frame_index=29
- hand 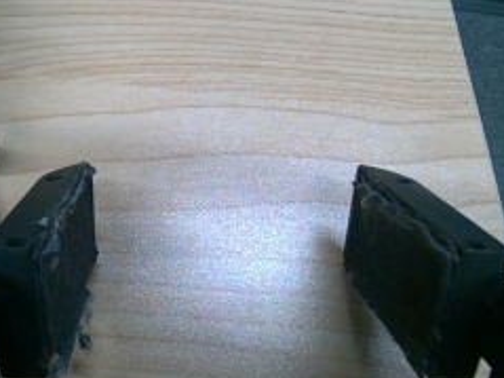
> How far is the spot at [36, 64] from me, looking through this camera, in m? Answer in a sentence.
I'd say 0.129 meters.
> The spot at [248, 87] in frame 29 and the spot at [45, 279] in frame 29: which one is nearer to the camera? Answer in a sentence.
That's the spot at [45, 279] in frame 29.
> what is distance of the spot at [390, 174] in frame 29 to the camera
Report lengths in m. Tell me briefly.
About 0.093 meters from the camera.
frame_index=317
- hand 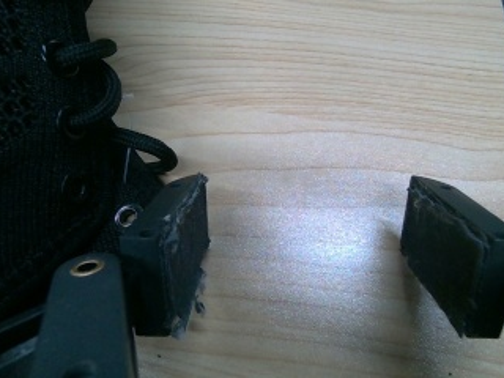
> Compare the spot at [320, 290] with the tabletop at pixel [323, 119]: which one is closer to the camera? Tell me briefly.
Looks like the spot at [320, 290].
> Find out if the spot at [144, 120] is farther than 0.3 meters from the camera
no
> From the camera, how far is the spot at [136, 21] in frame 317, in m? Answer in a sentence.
That's 0.164 meters.
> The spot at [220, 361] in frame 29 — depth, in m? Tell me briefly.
0.099 meters, roughly.
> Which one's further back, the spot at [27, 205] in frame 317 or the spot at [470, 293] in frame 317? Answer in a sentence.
The spot at [27, 205] in frame 317 lies farther out.
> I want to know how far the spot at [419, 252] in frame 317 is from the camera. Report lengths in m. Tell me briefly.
0.083 meters or so.
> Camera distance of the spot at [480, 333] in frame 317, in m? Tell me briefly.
Somewhere near 0.066 meters.
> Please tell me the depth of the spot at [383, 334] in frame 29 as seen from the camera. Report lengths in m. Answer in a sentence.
Its depth is about 0.108 meters.
